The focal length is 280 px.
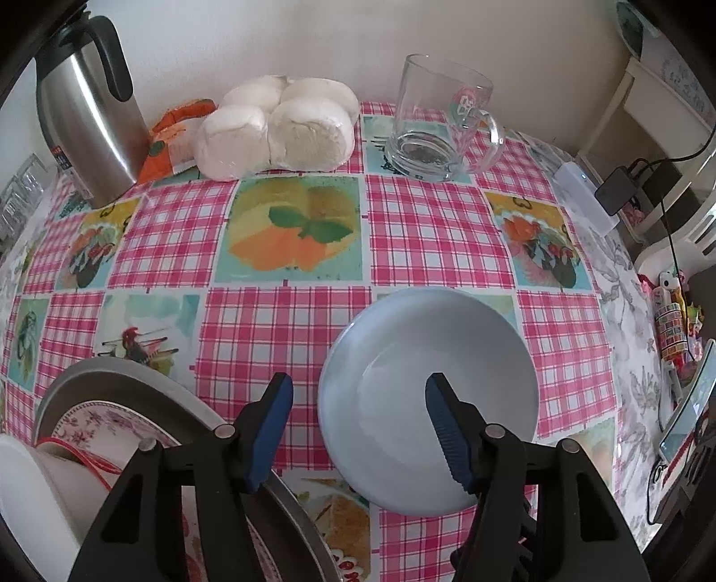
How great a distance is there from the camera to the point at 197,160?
0.635 feet

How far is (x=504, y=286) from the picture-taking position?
0.665 feet

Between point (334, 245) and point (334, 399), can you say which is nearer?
point (334, 399)

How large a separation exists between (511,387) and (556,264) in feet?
0.549

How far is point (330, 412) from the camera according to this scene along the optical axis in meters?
0.117

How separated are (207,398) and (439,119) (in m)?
0.278

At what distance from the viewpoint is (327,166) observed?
0.747ft

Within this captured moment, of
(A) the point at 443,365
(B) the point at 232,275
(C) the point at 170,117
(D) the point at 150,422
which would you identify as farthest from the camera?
(C) the point at 170,117

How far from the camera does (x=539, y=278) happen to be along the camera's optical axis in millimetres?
209

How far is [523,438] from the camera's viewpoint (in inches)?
4.43

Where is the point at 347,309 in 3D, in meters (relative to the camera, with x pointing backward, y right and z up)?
(-0.187, -0.006, -0.001)

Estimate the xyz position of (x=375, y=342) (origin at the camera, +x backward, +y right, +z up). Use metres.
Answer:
(-0.142, 0.010, -0.018)

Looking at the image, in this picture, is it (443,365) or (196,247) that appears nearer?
(443,365)

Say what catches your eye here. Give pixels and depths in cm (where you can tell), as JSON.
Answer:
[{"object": "floral plate", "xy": [103, 421]}, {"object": "steel thermos", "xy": [90, 117]}, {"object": "white bowl", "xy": [27, 493]}, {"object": "white power strip", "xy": [586, 197]}, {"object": "pale blue bowl", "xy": [403, 358], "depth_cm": 15.0}, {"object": "phone", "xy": [685, 403]}]

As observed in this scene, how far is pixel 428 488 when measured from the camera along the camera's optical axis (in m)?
0.109

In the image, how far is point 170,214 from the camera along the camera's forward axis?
20.9cm

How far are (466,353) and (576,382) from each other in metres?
0.137

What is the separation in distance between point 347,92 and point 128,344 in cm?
29.8
